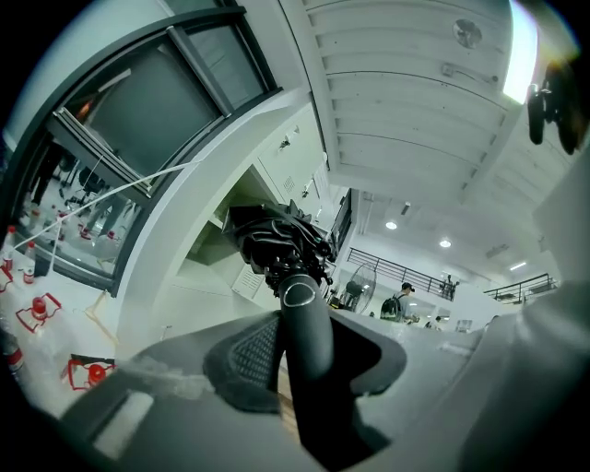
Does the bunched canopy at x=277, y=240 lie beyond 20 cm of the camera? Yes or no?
No.
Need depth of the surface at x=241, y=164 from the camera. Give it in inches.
15.4 in.
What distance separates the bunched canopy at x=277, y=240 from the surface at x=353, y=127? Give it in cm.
186.2 cm.
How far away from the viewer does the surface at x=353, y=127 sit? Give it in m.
1.298 m.
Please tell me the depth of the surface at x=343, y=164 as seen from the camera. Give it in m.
1.814 m.
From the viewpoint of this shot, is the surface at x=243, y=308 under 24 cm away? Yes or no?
No.
